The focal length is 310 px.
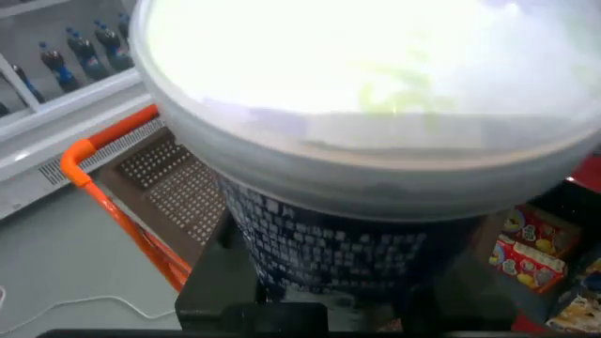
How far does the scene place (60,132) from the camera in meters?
1.327

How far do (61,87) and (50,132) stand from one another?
0.670ft

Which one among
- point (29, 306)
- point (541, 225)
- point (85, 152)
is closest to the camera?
point (85, 152)

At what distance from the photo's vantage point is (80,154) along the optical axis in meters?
0.489

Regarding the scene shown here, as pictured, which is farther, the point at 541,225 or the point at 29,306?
the point at 29,306

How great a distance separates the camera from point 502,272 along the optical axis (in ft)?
2.267

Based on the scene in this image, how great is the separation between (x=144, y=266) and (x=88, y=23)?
1.049m

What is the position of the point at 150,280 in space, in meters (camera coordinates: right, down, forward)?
(-0.592, 0.442, 1.230)

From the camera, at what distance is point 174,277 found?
563 millimetres

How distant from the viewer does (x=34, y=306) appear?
1.167 m

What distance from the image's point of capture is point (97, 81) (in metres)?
1.411

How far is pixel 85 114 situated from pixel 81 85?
5.28 inches

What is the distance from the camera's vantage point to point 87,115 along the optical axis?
1.368 m

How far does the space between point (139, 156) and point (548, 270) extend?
80.9cm

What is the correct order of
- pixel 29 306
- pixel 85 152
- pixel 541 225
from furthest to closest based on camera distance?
pixel 29 306
pixel 541 225
pixel 85 152

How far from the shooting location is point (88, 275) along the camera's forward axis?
1.245m

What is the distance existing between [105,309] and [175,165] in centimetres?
93.6

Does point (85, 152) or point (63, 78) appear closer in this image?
point (85, 152)

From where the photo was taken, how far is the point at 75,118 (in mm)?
1345

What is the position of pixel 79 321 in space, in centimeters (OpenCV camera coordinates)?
(-79.6, 55.2, 111.5)

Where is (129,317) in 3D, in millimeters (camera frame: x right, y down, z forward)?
(-630, 550, 1140)

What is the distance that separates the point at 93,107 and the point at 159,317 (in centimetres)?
94.1
